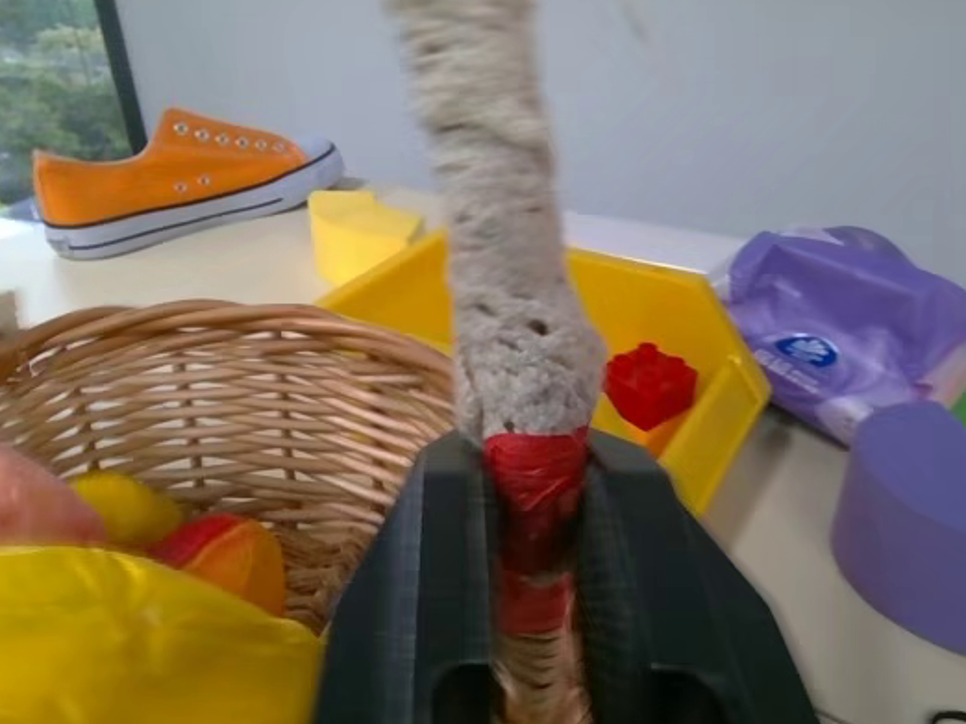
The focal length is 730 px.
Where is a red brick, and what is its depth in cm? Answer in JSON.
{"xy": [650, 382], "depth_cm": 32.4}
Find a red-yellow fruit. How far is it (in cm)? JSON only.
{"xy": [228, 556], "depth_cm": 20.5}
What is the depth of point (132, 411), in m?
0.238
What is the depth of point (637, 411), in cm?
32.4
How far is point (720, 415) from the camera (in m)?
0.319
